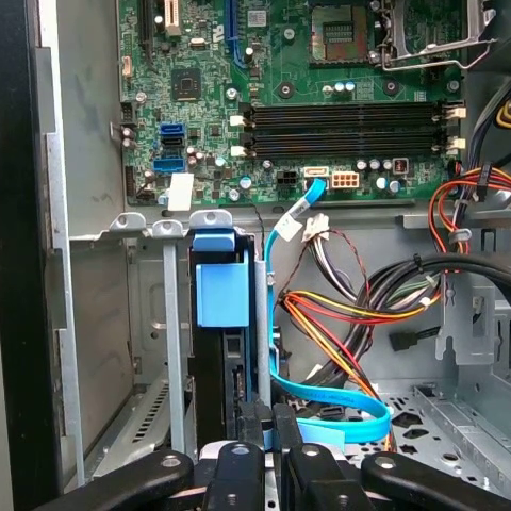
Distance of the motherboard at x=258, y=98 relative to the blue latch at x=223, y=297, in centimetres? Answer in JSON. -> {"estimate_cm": 18.4}
